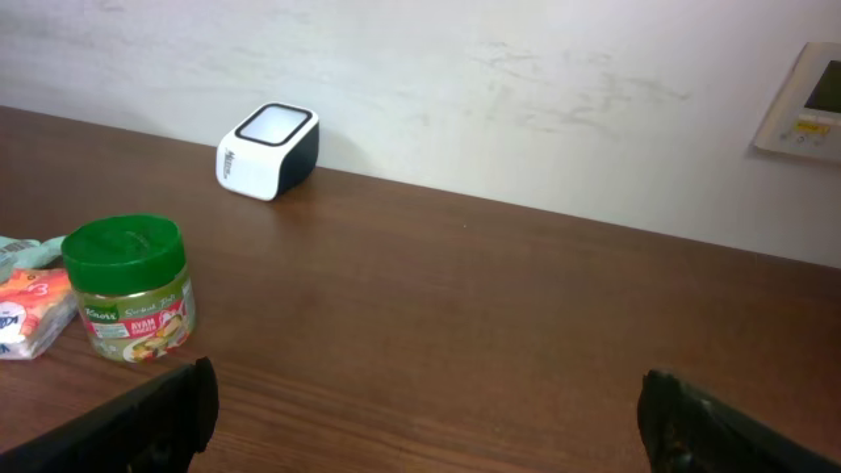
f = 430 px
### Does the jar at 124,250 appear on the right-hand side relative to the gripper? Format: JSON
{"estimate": false}

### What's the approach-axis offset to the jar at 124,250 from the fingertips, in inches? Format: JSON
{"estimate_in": 7}

